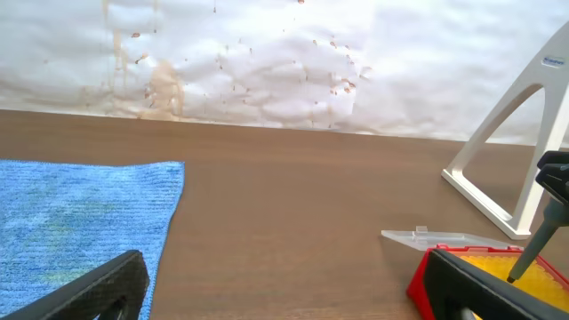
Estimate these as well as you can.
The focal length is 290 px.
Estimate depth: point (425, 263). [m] It's roughly 0.278 m from the lens.
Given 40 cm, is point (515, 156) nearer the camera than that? no
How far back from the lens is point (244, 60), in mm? I'd estimate 552 mm.
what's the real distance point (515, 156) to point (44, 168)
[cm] The distance is about 90.8 cm.
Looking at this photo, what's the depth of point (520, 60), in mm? Somewhere near 630 mm.
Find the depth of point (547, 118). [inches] Estimated at 14.2 in.
